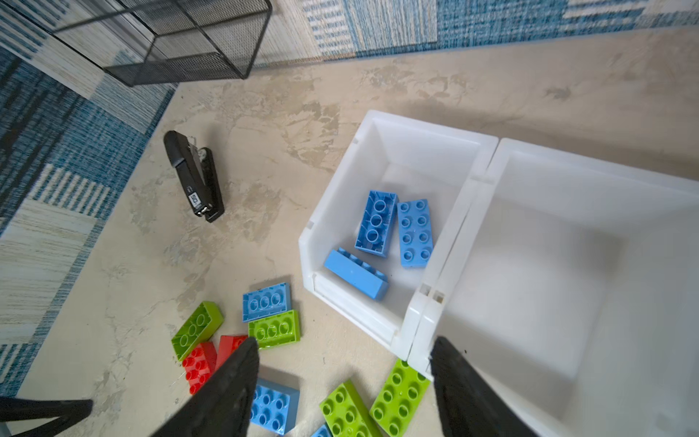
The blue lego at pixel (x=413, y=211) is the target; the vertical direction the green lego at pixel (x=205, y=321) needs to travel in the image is up.
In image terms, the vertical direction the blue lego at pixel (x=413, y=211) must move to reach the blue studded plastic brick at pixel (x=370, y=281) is down.
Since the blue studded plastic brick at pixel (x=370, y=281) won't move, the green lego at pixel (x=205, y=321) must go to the right in the image to meet it.
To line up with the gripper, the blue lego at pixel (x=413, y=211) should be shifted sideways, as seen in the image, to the left.
